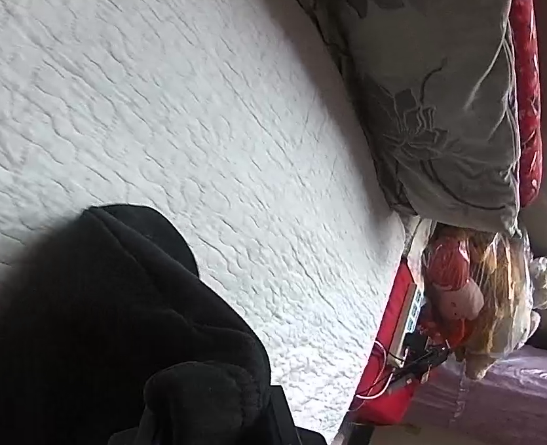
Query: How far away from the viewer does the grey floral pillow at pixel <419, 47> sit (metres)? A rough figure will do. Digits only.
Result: 0.43
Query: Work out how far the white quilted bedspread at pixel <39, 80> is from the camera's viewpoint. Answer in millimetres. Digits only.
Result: 184
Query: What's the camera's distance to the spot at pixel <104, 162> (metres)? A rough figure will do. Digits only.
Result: 0.23
